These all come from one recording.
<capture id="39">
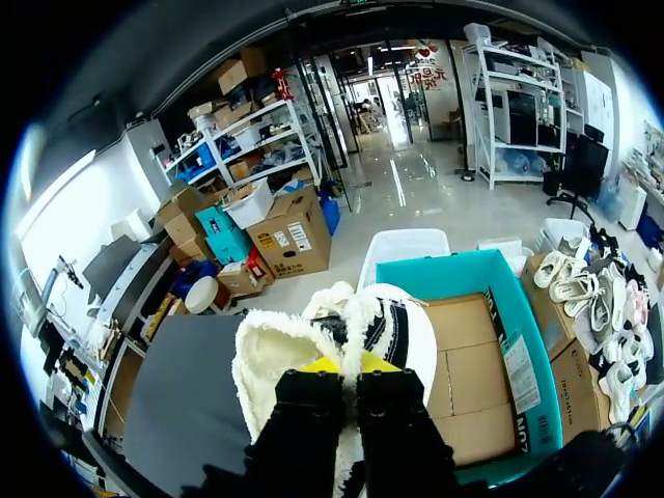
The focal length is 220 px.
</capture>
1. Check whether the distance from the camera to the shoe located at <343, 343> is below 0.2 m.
yes
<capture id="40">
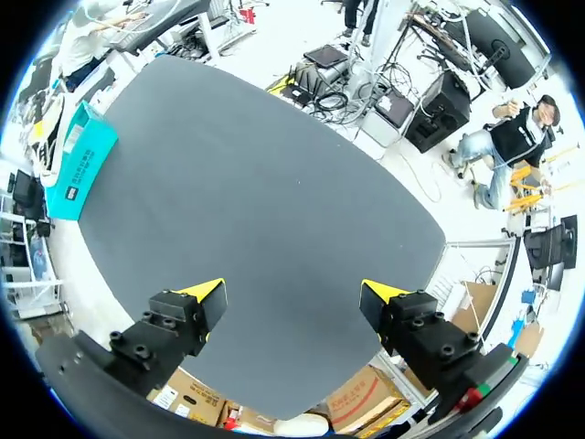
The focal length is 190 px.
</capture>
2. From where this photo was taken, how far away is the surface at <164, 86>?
0.40 m
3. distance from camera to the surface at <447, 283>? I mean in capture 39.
0.38 m
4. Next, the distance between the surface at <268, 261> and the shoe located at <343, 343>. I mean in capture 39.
1.76 m
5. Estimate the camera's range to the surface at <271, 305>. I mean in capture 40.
0.35 m
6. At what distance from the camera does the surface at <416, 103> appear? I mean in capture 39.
3.64 m
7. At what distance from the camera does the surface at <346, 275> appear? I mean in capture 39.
1.68 m
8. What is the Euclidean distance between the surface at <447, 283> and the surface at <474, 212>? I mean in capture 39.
1.89 m
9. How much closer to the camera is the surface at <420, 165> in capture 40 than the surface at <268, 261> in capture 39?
0.50 m
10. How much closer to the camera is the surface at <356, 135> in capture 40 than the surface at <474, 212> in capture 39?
0.73 m
